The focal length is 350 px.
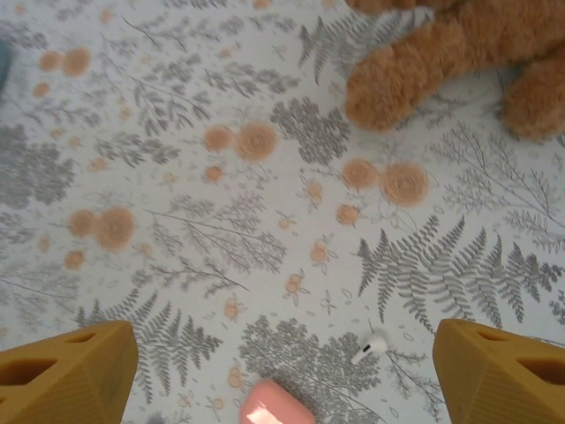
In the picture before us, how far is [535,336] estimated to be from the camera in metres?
0.265

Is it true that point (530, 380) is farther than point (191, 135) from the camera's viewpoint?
No

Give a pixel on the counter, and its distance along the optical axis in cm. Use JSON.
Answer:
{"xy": [177, 177], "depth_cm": 35.9}

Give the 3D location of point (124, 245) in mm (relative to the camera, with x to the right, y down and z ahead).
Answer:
(-164, 35, 356)

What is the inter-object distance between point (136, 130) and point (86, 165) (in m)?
0.069

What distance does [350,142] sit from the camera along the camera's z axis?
0.326 m

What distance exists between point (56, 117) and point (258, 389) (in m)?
0.379

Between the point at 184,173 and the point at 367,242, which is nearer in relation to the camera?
the point at 367,242

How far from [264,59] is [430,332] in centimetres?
30.5

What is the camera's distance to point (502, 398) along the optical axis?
0.067m

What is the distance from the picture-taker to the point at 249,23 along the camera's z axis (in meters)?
0.378

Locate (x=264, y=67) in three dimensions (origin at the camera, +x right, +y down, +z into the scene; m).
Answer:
(-0.020, -0.150, 0.363)

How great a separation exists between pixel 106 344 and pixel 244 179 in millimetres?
270

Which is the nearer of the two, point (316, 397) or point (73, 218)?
point (316, 397)

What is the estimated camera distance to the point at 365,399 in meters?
0.281

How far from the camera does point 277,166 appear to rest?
0.337 m

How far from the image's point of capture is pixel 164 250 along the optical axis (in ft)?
1.133

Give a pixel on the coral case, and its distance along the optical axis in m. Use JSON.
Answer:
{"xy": [274, 408], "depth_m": 0.276}

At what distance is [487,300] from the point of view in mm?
276
